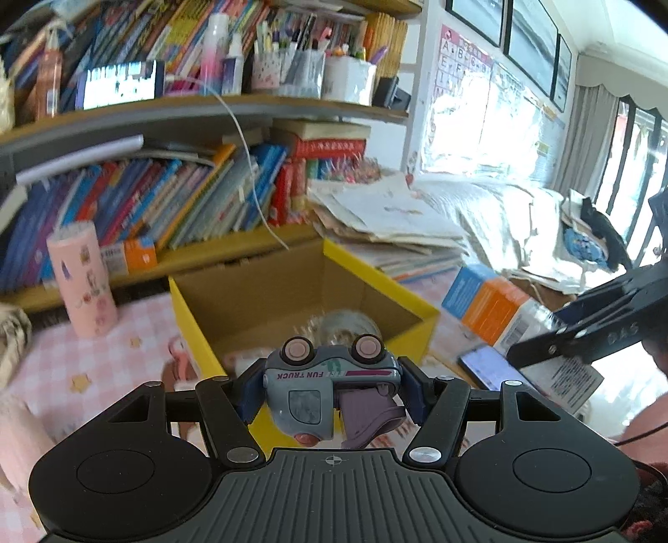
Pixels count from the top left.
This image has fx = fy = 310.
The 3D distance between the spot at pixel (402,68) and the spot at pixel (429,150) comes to 64.0 centimeters.
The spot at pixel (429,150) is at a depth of 120.9 centimeters.
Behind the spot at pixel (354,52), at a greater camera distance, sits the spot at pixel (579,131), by 168.3 centimeters.
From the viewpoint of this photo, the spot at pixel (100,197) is 41.4 centimeters away.
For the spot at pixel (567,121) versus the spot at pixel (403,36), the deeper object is the spot at pixel (567,121).
